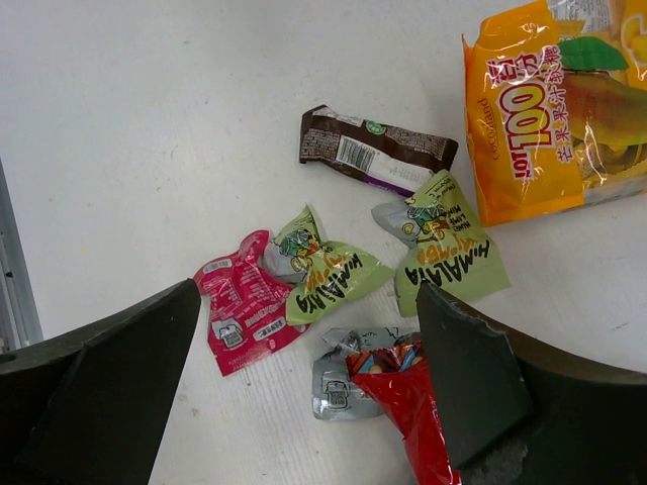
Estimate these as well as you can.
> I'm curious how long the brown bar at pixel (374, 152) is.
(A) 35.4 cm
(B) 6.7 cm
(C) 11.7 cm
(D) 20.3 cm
C
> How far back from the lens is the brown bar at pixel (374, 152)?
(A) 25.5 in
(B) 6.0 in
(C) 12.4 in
C
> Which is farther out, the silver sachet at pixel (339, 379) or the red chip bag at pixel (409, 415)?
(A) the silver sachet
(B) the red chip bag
A
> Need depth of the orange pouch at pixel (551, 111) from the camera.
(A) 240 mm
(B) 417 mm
A
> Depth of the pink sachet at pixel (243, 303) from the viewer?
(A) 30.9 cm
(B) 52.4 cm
A
